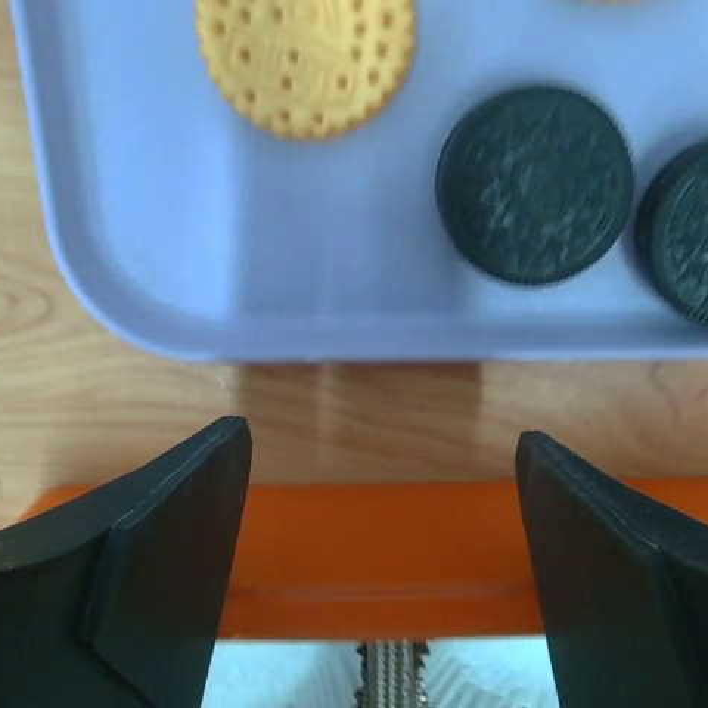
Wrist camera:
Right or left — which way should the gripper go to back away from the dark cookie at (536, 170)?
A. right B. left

B. left

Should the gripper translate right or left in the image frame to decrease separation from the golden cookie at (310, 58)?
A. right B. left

B. left

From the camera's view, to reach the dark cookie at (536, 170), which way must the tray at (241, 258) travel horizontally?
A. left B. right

B. right

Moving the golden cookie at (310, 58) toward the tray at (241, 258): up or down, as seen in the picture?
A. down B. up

A. down

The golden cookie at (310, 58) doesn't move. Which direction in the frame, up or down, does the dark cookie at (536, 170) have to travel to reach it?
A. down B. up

B. up

